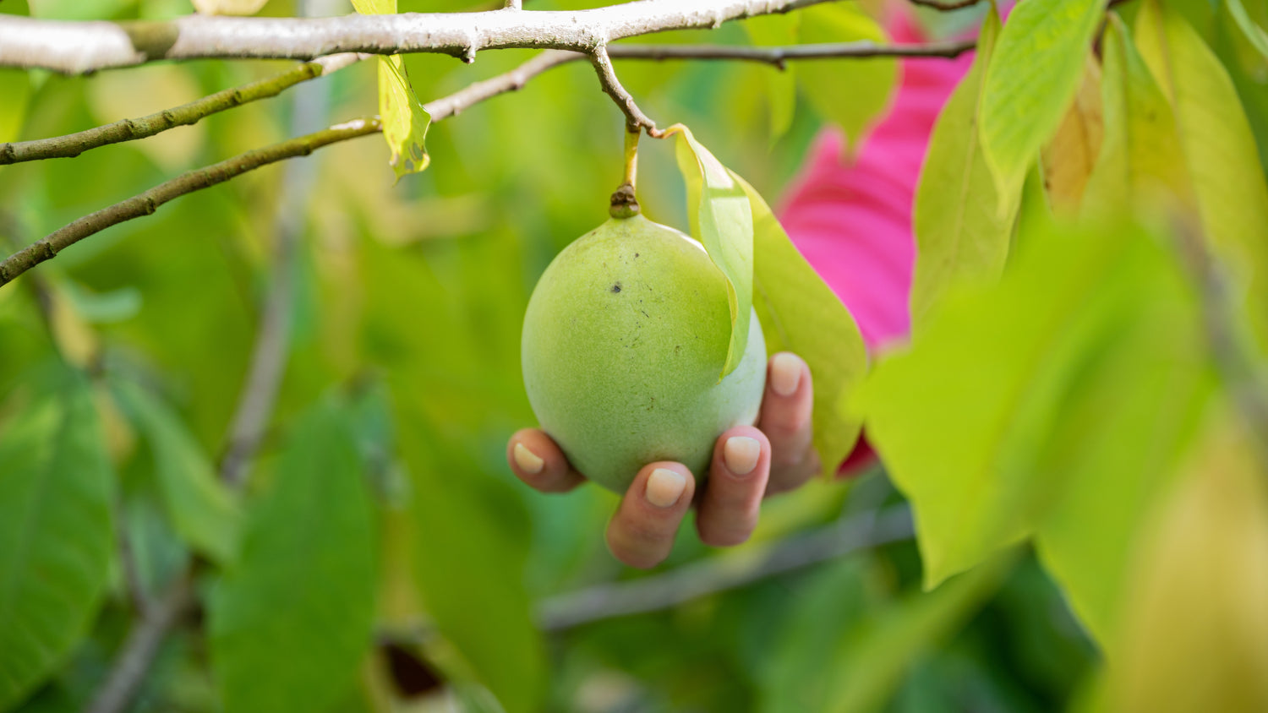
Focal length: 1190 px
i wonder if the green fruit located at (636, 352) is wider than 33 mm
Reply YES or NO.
YES
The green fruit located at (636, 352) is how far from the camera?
About 35.4 cm.
